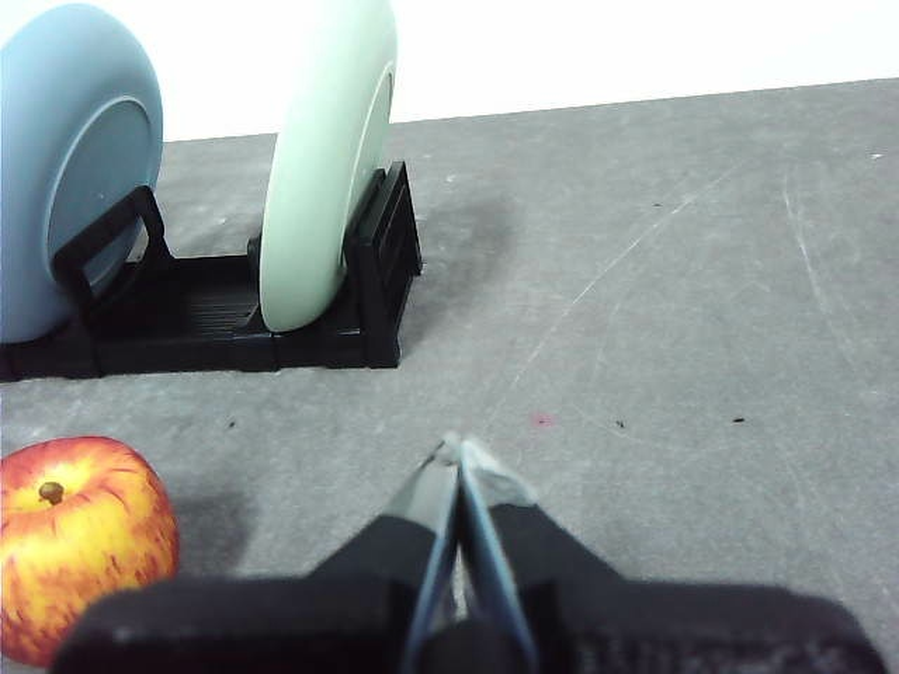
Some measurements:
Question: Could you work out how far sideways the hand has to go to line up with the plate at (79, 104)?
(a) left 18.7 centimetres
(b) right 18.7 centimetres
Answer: (a)

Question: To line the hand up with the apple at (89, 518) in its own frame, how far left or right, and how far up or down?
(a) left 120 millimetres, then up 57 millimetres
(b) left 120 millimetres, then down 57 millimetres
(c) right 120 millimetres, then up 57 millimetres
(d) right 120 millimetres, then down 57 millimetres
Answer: (b)

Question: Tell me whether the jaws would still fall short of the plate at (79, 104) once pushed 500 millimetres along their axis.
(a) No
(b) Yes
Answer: (a)

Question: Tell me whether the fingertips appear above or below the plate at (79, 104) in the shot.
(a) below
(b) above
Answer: (a)

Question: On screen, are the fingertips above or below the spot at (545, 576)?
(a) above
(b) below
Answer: (a)

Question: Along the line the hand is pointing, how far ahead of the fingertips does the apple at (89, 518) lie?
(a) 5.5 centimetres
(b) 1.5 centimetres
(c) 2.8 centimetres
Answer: (a)

